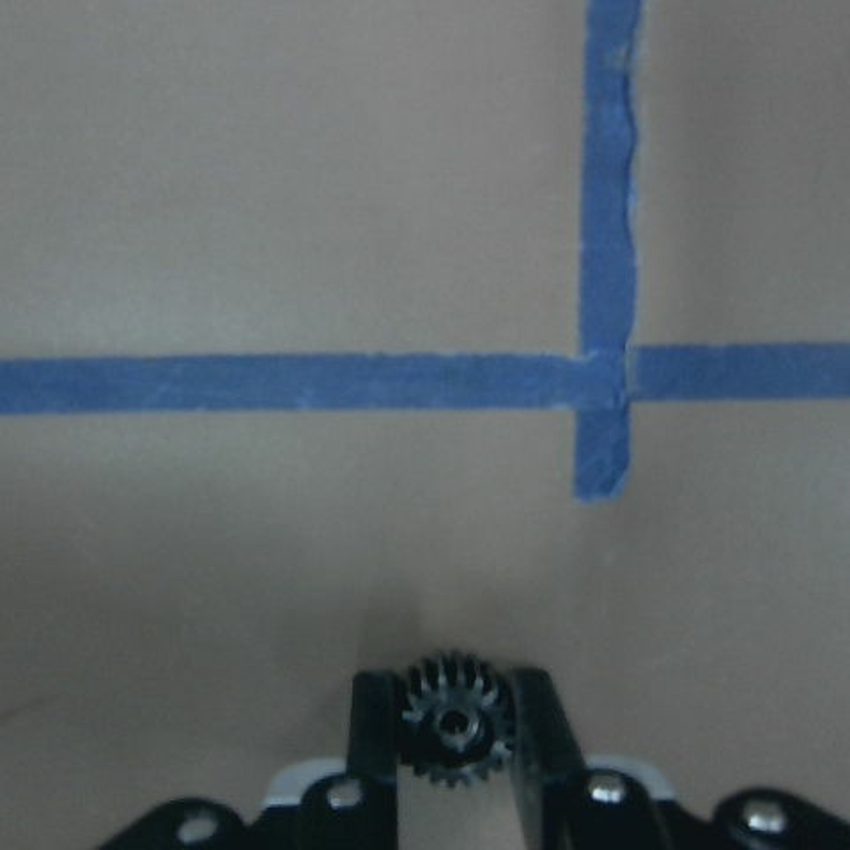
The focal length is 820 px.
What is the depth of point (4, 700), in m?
0.156
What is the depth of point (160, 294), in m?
0.143
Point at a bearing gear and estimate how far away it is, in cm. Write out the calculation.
Position in the image: (459, 709)
Edge pixels: (454, 652), (460, 781)
Apparent size = sqrt((460 - 454)^2 + (781 - 652)^2) = 129 px
Real size ≈ 2.3 cm
Distance = focal length * real size / apparent size = 820 * 2.3 / 129 = 14.6 cm
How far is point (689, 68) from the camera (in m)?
0.135
